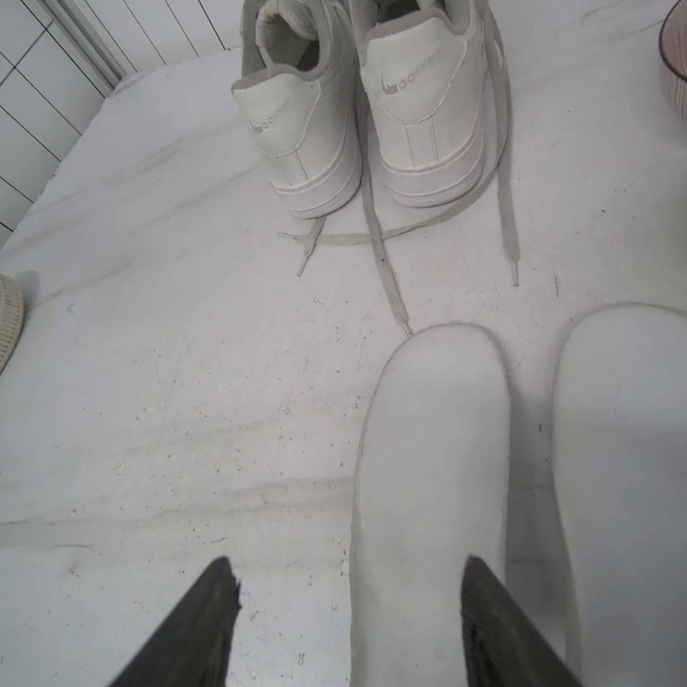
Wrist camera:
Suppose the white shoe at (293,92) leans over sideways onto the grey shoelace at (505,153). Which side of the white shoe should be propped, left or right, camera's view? Right
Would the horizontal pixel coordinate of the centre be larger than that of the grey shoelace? No
